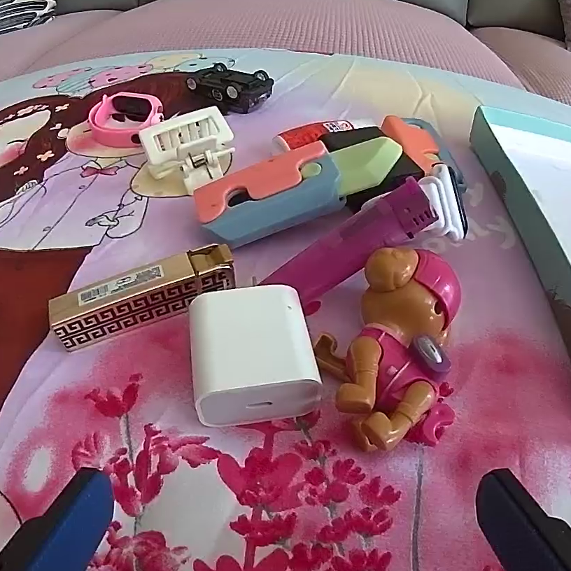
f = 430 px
the white charger cube @ (249, 336) is the destination; in depth from the camera, the pink watch goes closer
toward the white charger cube @ (249, 336), the camera-relative depth direction for the black toy car: closer
In distance from the camera, the white charger cube @ (249, 336) compared with the white clip stand @ (190, 143) is closer.
The black toy car, as compared with the pink watch, is found further to the right in the image.
From the camera's view, relative to the white charger cube @ (249, 336), the pink watch is on the left.
If the white charger cube @ (249, 336) were picked up and set down at the gold patterned box @ (152, 292), it would have traveled across the image to the left.
Pushing the gold patterned box @ (152, 292) to the pink watch moves it, in depth from the camera, farther
The answer for where the white clip stand @ (190, 143) is vertically in the image relative to the gold patterned box @ (152, 292) is up.
